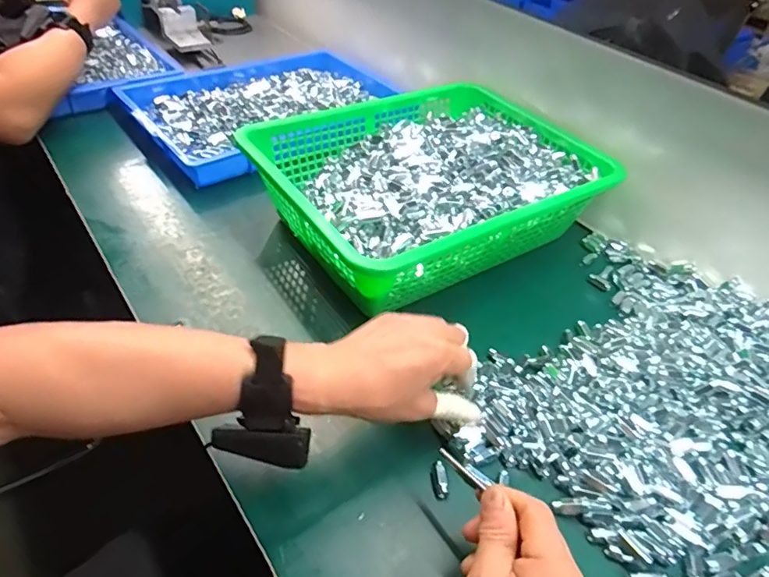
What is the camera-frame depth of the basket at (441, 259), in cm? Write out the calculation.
Opposite edges: (323, 267), (598, 150)
Actual size across the line of sight ≈ 38.1 cm
Size in pixels = √((598 - 323)² + (267 - 150)²) = 299 px
Focal length ≈ 510 px
Distance from the camera = focal length × actual size / size in pixels = 510 × 38.1 / 299 = 65.0 cm
